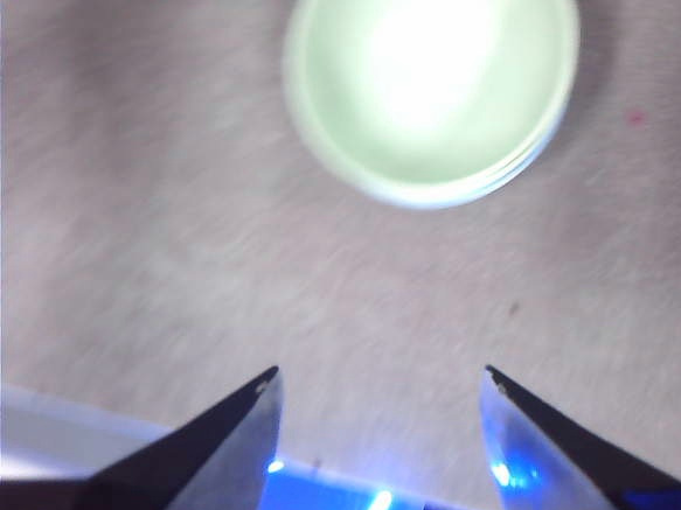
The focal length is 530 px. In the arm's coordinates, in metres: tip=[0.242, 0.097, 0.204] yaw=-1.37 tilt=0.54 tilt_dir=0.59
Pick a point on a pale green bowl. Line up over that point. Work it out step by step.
Pale green bowl: pixel (424, 99)
Spot straight below the gripper: (448, 359)
Error right in the picture ≈ -0.015 m
Error up in the picture ≈ 0.162 m
Picture right, in the arm's axes = (cos(yaw), sin(yaw)) = (cos(-1.37), sin(-1.37)) = (0.199, -0.980)
Picture up, in the arm's axes = (-sin(yaw), cos(yaw)) = (0.980, 0.199)
Move = error right × picture right + error up × picture up = -0.015 × (0.199, -0.980) + 0.162 × (0.980, 0.199) = (0.156, 0.047) m
Goal = tip + move = (0.242, 0.097) + (0.156, 0.047) = (0.398, 0.144) m
Distance to move = √(0.156² + 0.047²) = 0.163 m
Lined up before the move (within 0.02 m)? 0.163 ≥ 0.02, so no
